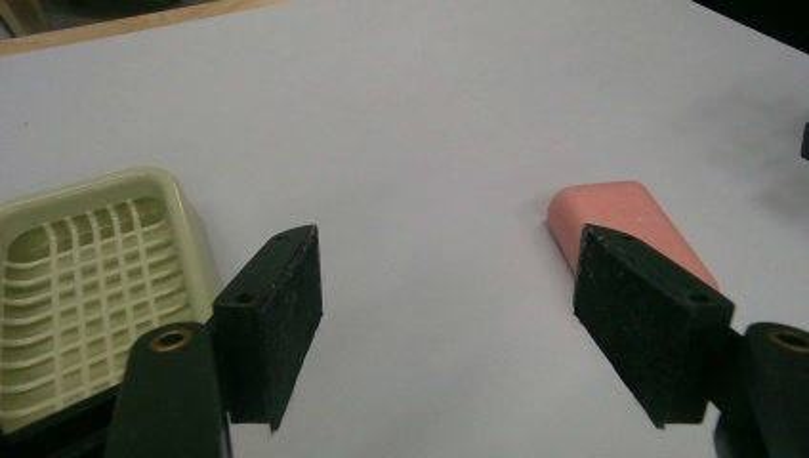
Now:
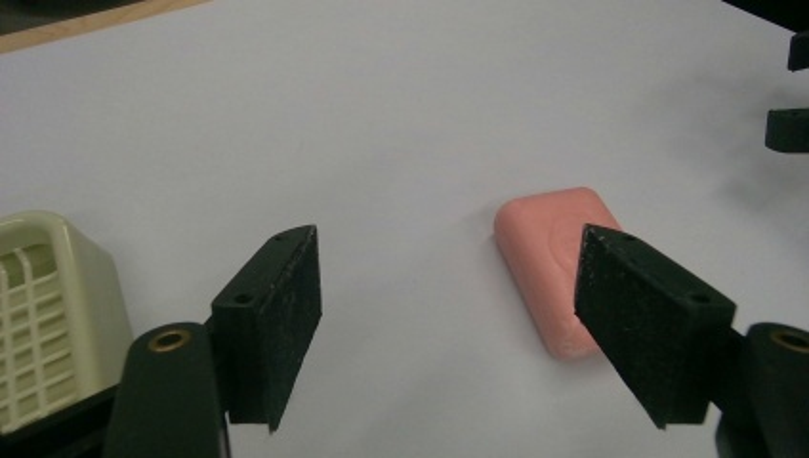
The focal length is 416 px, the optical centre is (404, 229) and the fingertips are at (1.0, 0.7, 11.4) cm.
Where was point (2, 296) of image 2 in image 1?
[116, 239]
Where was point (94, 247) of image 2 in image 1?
[190, 205]
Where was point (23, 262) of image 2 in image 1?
[132, 211]
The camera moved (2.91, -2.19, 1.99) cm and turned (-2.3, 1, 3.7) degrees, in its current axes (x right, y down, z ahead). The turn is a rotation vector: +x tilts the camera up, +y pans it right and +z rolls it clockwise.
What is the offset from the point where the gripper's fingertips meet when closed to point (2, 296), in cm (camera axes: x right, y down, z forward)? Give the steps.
Match in image 1: (116, 239)
Lens distortion: small
Without the rotation = (116, 239) rotated by (2.3, -1, -3.7) degrees = (106, 241)
Disparity in x = 106 - 2 = 104 px
Pixels from centre = 106 - 404 = -298 px
Depth = (focal length * move right - pixels from centre * move ahead) / disparity = (416 * 2.91 - (-298) * 1.99) / 104 = (1210.56 - (-593.02)) / 104 = 1803.58 / 104 = 17.3 cm
Right of the camera ≈ -16.9 cm
Down from the camera ≈ 2.8 cm
Offset = (right, down, depth) - fingertips = (-16.9, 2.8, 17.3) - (1.0, 0.7, 11.4) = (-17.9, 2.1, 5.9) cm
If I closed now, would that point be between the fingertips? no
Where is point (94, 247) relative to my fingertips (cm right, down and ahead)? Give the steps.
Match in image 1: (190, 205)
Lens distortion: small
Without the rotation = (190, 205) rotated by (2.3, -1, -3.7) degrees = (179, 202)
Disparity in x = 179 - 94 = 85 px
Pixels from centre = 179 - 404 = -225 px
Depth = (focal length * move right - pixels from centre * move ahead) / disparity = (416 * 2.91 - (-225) * 1.99) / 85 = (1210.56 - (-447.75)) / 85 = 1658.31 / 85 = 19.5 cm
Right of the camera ≈ -14.7 cm
Down from the camera ≈ 0.8 cm
Offset = (right, down, depth) - fingertips = (-14.7, 0.8, 19.5) - (1.0, 0.7, 11.4) = (-15.7, 0.1, 8.1) cm
If I closed now, would that point be between the fingertips? no
